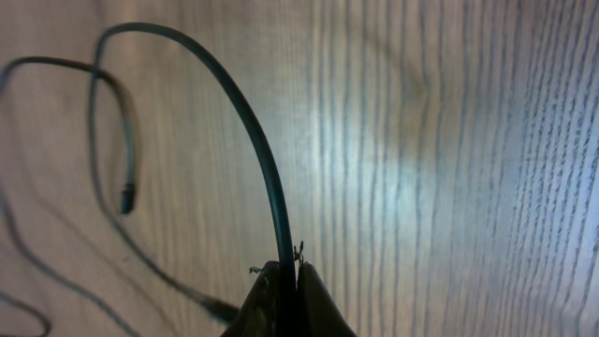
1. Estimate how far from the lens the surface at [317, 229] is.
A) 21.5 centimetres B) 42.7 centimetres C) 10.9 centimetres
A
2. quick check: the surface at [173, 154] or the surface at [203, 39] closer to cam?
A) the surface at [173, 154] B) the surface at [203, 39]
B
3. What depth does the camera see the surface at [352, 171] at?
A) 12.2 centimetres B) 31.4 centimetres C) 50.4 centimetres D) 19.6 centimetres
D
